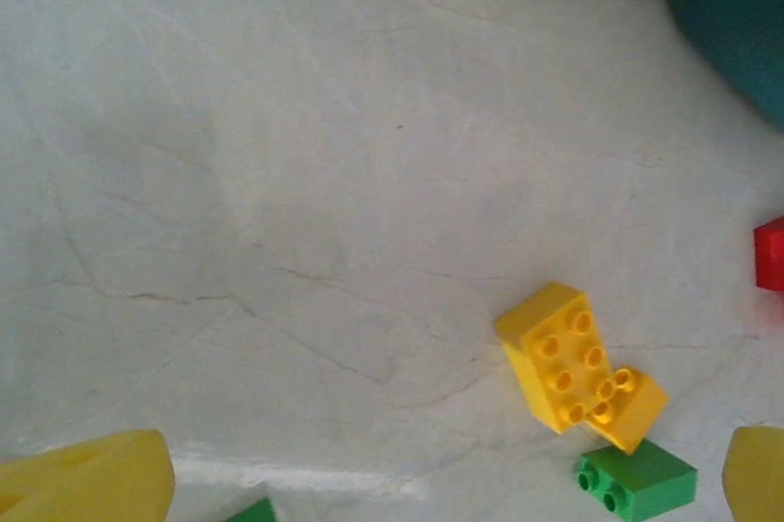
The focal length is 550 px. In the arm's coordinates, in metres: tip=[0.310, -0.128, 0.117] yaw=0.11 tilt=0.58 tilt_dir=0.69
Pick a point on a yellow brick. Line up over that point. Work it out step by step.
Yellow brick: at (577, 367)
Spot straight below the gripper: (298, 321)
Offset right in the image ≈ 0.099 m
Offset up in the image ≈ -0.027 m
Image right, in the arm's axes = (cos(yaw), sin(yaw)) = (cos(0.11), sin(0.11)) = (0.994, 0.110)
Image up, in the arm's axes = (-sin(yaw), cos(yaw)) = (-0.110, 0.994)
Move = offset right × image right + offset up × image up = 0.099 × (0.994, 0.110) + (-0.027) × (-0.110, 0.994) = (0.101, -0.016) m
Target = tip + move = (0.310, -0.128) + (0.101, -0.016) = (0.411, -0.144) m
Distance to move = √(0.101² + (-0.016)²) = 0.102 m
Already lined up (within 0.02 m)? 0.102 ≥ 0.02, so no
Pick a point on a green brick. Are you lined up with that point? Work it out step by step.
Green brick: at (636, 480)
Spot straight below the gripper: (298, 321)
Offset right in the image ≈ 0.128 m
Offset up in the image ≈ -0.081 m
Image right, in the arm's axes = (cos(yaw), sin(yaw)) = (cos(0.11), sin(0.11)) = (0.994, 0.110)
Image up, in the arm's axes = (-sin(yaw), cos(yaw)) = (-0.110, 0.994)
Move = offset right × image right + offset up × image up = 0.128 × (0.994, 0.110) + (-0.081) × (-0.110, 0.994) = (0.136, -0.066) m
Target = tip + move = (0.310, -0.128) + (0.136, -0.066) = (0.446, -0.194) m
Distance to move = √(0.136² + (-0.066)²) = 0.151 m
Lined up (within 0.02 m)? 0.151 ≥ 0.02, so no
